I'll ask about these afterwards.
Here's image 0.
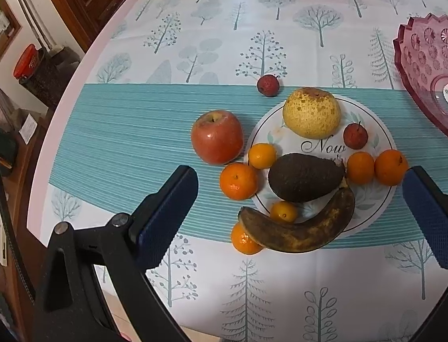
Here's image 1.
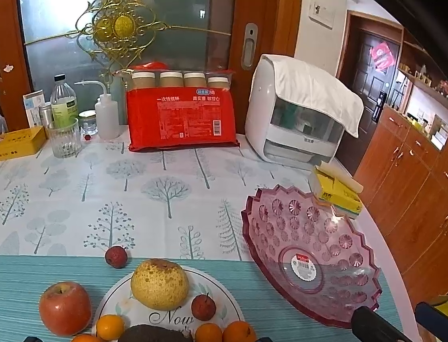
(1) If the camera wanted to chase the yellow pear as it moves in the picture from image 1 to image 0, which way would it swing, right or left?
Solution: right
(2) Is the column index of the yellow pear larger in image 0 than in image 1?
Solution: yes
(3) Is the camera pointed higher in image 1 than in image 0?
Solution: yes
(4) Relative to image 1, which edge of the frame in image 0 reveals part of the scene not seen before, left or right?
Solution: left
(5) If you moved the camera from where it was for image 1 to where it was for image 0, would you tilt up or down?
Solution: down
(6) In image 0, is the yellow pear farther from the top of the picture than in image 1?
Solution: no
